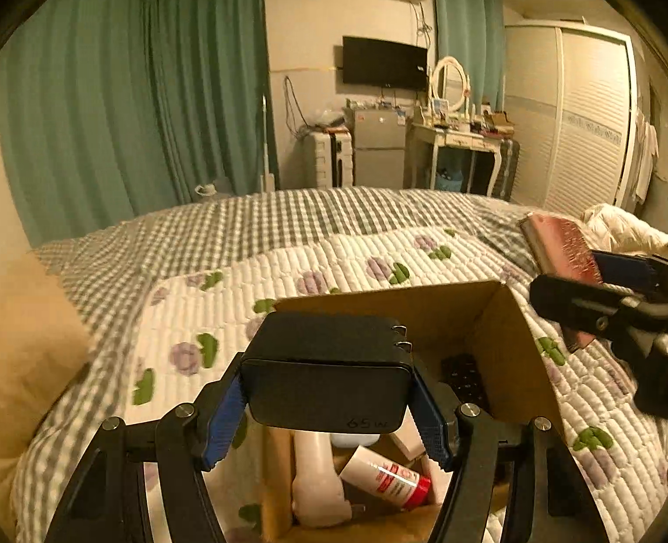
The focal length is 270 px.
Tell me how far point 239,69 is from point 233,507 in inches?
93.01

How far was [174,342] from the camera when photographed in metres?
0.28

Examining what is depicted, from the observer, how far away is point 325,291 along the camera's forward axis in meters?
0.36

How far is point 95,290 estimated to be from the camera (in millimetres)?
288

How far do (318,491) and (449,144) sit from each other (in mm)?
2174

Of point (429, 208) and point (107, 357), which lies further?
point (429, 208)

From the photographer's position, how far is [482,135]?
1779mm

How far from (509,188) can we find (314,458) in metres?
2.75

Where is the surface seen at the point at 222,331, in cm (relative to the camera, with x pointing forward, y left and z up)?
(30.6, 13.7, -7.2)

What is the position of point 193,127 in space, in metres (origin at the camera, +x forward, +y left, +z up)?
(1.723, 1.099, 1.167)

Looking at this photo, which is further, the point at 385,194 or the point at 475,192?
the point at 475,192

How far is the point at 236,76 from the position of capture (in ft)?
5.24

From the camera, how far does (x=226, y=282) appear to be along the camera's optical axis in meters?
0.37

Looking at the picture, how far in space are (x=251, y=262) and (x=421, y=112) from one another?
2.10 meters

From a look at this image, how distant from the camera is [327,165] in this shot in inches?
68.77

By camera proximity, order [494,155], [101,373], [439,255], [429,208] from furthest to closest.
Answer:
[494,155]
[429,208]
[439,255]
[101,373]

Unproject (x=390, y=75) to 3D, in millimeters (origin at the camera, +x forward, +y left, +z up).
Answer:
(1728, -463, 1588)

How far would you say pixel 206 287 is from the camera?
36.3 centimetres

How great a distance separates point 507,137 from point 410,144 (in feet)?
3.08

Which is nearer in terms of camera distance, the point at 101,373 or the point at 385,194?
the point at 101,373

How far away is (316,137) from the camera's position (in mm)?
1628

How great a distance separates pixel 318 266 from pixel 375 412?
30.9cm

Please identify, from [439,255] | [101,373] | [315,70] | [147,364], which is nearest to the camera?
[101,373]
